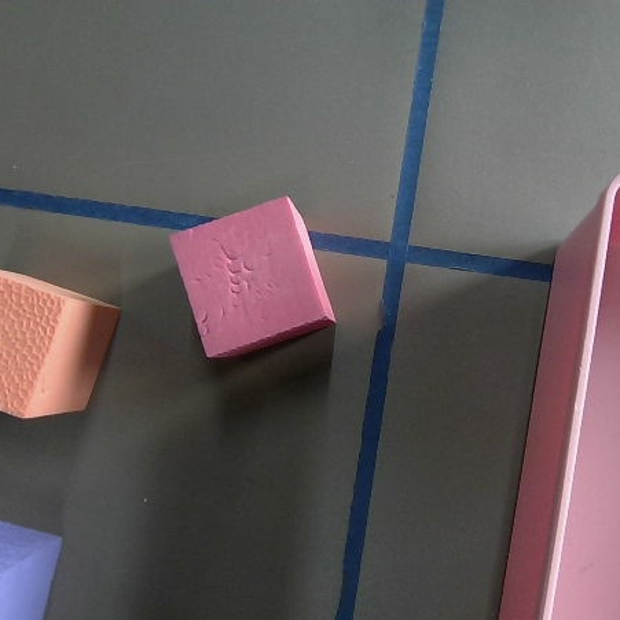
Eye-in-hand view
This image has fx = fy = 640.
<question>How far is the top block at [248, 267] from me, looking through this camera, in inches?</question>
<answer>about 11.9 inches</answer>
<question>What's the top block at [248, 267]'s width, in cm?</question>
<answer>about 6.2 centimeters</answer>
